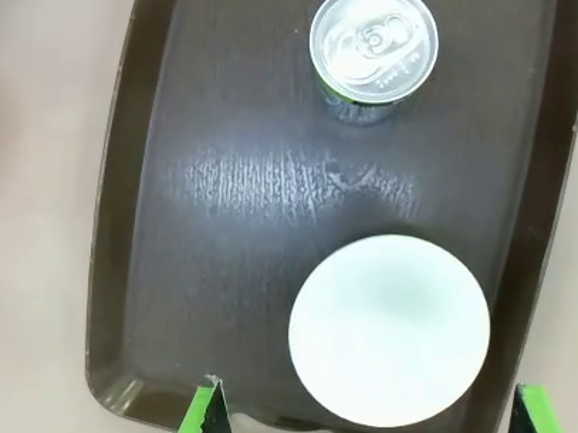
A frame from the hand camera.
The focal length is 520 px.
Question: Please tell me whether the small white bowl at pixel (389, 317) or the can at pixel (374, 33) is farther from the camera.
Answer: the small white bowl

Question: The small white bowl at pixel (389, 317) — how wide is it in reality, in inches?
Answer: 4.5 in

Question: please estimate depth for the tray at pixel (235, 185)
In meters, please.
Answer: 0.323 m

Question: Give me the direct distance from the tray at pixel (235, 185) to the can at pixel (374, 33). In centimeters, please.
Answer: 16.1 cm

